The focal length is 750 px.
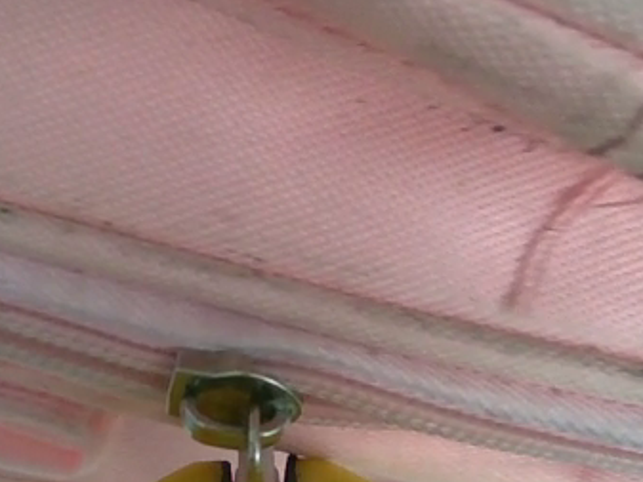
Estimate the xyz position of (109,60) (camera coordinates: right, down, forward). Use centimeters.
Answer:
(-2.1, -1.8, 7.4)

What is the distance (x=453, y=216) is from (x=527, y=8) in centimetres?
2.5

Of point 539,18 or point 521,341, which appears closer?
point 539,18

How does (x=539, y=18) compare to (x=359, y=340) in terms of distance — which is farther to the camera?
(x=359, y=340)

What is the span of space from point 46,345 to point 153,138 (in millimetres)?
28

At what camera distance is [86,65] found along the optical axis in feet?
0.24

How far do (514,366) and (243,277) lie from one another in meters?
0.03

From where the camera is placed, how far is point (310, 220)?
7.9cm

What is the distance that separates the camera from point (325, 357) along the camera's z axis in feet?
0.28

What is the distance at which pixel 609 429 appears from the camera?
0.09 m

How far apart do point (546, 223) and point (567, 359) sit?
1.7 cm

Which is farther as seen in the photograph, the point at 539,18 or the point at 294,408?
the point at 294,408

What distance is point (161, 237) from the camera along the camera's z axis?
0.08 metres

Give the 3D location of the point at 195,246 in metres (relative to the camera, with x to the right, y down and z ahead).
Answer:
(-0.014, 0.001, 0.080)

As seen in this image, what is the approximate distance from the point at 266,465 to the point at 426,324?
23 mm

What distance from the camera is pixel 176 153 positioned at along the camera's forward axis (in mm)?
76

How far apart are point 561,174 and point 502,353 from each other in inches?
0.83

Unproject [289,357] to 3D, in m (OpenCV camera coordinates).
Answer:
(-0.004, 0.013, 0.084)

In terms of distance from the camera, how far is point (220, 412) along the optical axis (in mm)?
86

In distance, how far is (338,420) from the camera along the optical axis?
9.0cm

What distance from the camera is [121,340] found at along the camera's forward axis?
0.08 metres
